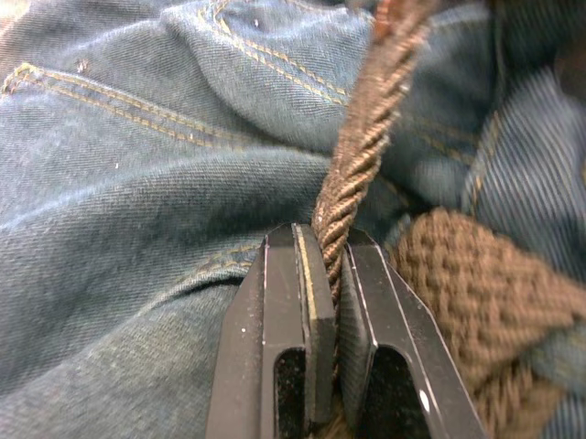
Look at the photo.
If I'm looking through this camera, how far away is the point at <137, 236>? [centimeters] 9.5 cm from the camera.
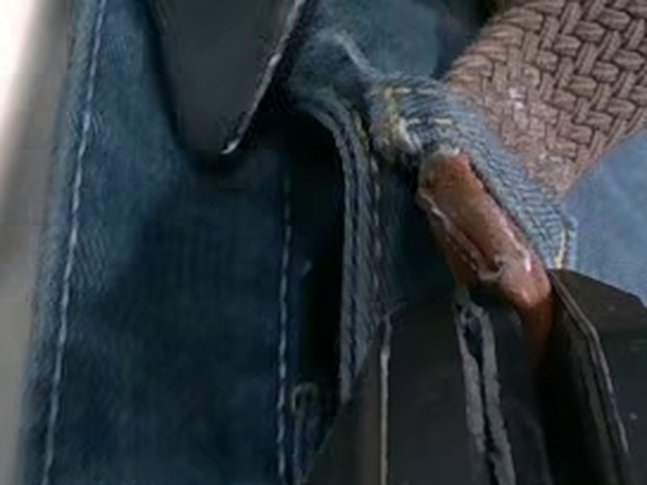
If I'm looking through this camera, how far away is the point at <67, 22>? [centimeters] 13.4 cm from the camera.
